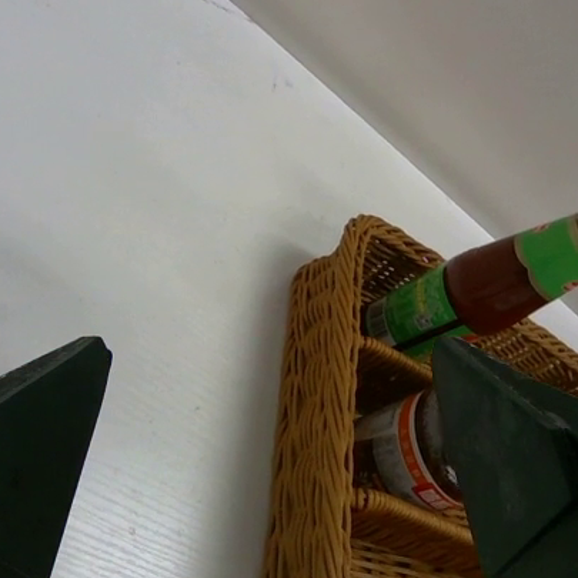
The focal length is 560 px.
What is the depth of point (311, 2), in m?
0.523
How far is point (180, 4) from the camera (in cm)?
45.4
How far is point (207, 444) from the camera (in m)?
0.288
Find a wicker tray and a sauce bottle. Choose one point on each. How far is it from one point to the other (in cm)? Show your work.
Wicker tray: pixel (344, 554), depth ≈ 23.7 cm
Sauce bottle: pixel (497, 283), depth ≈ 30.7 cm
Difference in the image plane ≈ 14.8 cm
Depth difference = 30.7 - 23.7 = 7.0 cm
Distance = √(difference in the image plane² + depth difference²) = √(14.8² + 7.0²) = 16.4 cm
